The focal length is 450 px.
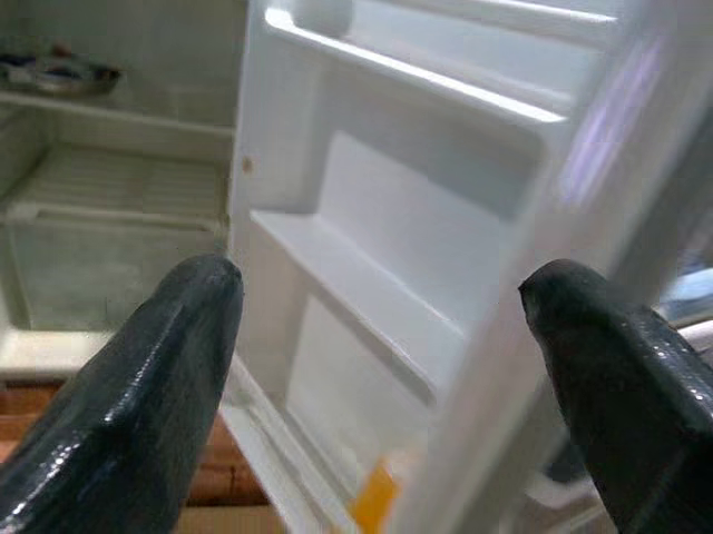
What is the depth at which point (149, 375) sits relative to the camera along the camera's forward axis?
6.1cm

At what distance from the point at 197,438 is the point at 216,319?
2.2 centimetres

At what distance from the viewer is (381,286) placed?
42.8 cm

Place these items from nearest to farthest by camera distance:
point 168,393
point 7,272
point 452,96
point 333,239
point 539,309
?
point 168,393, point 539,309, point 452,96, point 333,239, point 7,272

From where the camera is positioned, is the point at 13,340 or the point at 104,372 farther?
the point at 13,340

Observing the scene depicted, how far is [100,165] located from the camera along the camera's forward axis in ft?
2.806

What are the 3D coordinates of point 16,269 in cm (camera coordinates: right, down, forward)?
(-53.7, 1.3, 70.7)

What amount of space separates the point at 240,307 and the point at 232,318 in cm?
1.0

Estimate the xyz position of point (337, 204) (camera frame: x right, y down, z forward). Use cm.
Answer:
(-2.1, -6.3, 49.0)

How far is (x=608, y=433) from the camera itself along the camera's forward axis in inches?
2.89

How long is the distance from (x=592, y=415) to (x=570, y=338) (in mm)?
14

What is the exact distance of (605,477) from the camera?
0.075m

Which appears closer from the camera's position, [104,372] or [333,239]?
[104,372]

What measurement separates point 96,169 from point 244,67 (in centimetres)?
53.1

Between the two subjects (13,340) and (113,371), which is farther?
(13,340)

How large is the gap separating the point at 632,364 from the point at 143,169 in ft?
3.081

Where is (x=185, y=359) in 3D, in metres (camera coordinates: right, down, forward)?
(-0.025, 0.015, 0.067)

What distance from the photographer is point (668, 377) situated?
0.208ft

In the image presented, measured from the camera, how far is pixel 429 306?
16.07 inches

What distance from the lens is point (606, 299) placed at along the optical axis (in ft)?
0.258

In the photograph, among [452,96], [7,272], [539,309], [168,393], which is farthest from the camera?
[7,272]

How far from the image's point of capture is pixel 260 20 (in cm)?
45.2
